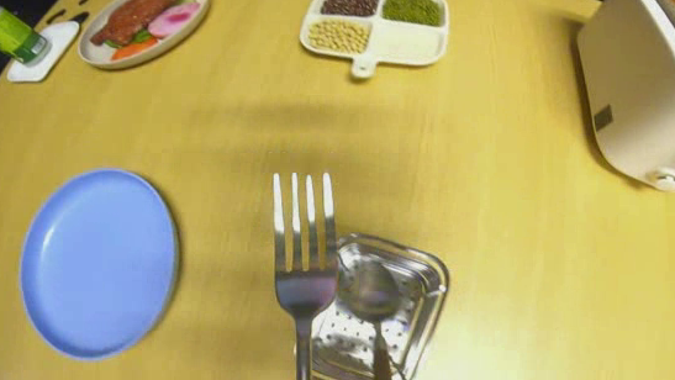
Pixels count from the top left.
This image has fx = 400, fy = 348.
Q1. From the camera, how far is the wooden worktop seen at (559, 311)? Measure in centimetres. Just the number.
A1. 28.9

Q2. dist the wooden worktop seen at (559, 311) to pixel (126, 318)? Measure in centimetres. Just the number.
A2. 39.5

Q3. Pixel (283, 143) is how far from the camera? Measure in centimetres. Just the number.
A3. 39.3

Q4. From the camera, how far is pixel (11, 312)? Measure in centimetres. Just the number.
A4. 35.6

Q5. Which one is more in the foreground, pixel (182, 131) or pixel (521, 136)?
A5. pixel (521, 136)

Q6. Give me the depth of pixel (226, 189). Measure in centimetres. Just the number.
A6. 38.2

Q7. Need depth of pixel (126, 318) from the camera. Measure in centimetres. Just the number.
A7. 33.0

